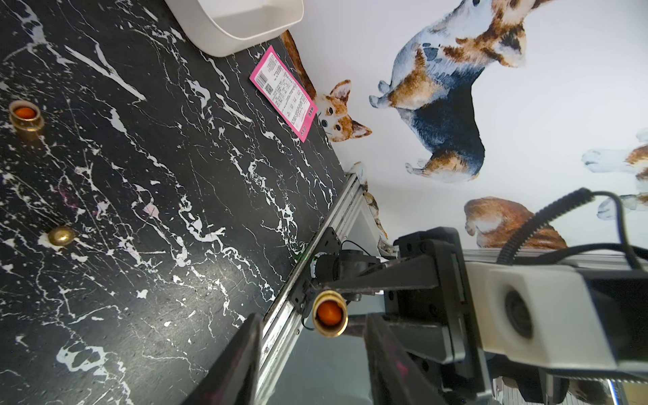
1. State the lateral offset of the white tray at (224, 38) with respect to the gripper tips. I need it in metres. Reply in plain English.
Maybe 0.131 m left.
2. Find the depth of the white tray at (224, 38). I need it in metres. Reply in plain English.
It's 0.324 m away.
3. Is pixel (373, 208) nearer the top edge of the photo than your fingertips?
Yes.
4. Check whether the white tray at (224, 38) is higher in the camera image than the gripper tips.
Yes.
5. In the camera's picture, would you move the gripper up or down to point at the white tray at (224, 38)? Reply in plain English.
In the picture, up.
